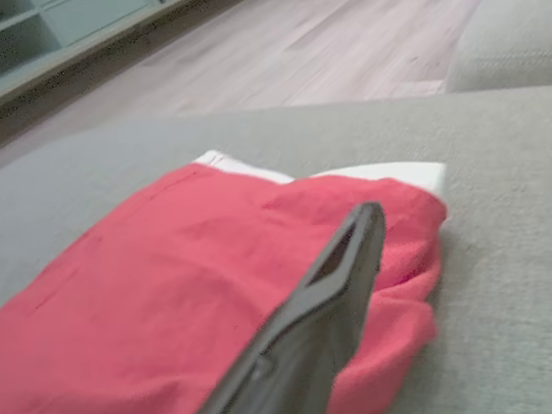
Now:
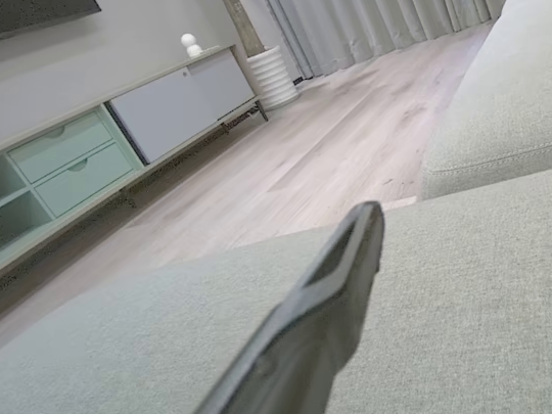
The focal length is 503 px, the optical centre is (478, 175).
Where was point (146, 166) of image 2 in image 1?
[162, 3]
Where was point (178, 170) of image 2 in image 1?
[195, 13]
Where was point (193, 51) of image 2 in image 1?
out of view
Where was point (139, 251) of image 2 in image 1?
[150, 93]
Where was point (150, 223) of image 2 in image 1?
[163, 65]
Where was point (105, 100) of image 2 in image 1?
out of view
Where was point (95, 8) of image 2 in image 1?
out of view
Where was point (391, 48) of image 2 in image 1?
out of view
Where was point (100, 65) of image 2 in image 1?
out of view
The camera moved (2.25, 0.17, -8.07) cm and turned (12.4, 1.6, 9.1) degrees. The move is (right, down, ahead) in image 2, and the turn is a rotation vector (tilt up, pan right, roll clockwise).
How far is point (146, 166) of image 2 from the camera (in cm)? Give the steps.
Same point in image 1: (162, 3)
Lens distortion: small
Corrected for the turn = (162, 3) rotated by (-12.4, -1.6, -9.1) degrees = (140, 167)
Parallax in x = 140 - 146 = -6 px, too small to triangulate
Estimated depth ~ 221.0 cm
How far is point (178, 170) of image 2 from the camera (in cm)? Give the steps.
Same point in image 1: (195, 13)
Lens distortion: small
Corrected for the turn = (195, 13) rotated by (-12.4, -1.6, -9.1) degrees = (173, 171)
Parallax in x = 173 - 178 = -5 px, too small to triangulate
Estimated depth ~ 270.9 cm
